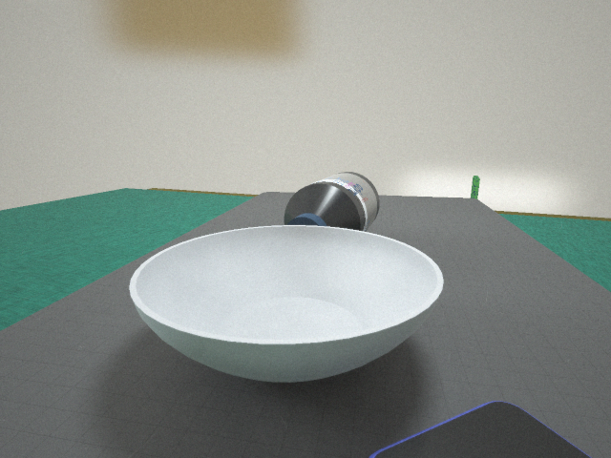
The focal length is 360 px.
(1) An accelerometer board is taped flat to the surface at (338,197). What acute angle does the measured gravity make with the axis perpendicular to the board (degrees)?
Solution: 48
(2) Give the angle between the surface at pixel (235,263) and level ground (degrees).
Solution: 49
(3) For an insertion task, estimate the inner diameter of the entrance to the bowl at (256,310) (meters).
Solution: 0.14
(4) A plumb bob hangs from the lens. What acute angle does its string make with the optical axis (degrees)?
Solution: 75
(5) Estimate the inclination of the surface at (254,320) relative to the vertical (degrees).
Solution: 90
